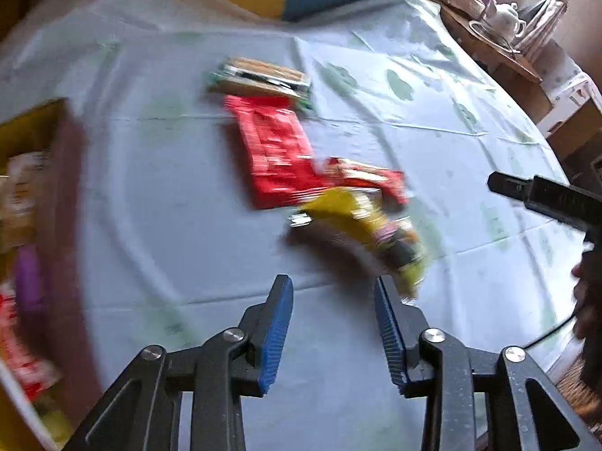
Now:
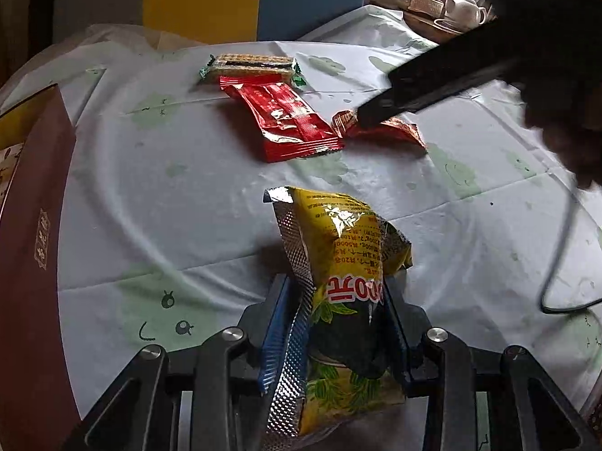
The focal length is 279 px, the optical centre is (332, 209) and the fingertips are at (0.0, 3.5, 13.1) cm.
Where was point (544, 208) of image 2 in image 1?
[497, 277]
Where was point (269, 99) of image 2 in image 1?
[271, 134]
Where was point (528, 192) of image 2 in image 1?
[488, 258]
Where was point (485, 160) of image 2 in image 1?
[460, 218]
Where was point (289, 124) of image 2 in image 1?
[283, 171]
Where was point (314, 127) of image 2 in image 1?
[306, 175]
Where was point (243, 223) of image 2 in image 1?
[235, 268]
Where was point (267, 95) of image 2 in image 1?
[270, 128]
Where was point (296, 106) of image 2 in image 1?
[296, 147]
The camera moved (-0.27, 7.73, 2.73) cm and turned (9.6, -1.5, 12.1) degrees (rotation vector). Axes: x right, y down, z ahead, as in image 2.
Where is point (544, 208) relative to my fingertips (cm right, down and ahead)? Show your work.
In image 1: (497, 277)
Lens distortion: too large to triangulate
Depth ~ 22.1 cm
Right of the camera ~ 21.4 cm
Down from the camera ~ -0.1 cm
From the fingertips = (right, down, depth) - fingertips = (21.4, -0.1, 22.1) - (0.0, 3.5, 13.1) = (21.4, -3.6, 9.0) cm
Between the fingers? no
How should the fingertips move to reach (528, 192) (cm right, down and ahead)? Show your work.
In image 1: (488, 258)
Lens distortion: too large to triangulate
Depth ~ 23.3 cm
Right of the camera ~ 20.0 cm
Down from the camera ~ -1.7 cm
From the fingertips = (right, down, depth) - fingertips = (20.0, -1.7, 23.3) - (0.0, 3.5, 13.1) = (20.0, -5.2, 10.2) cm
Between the fingers? no
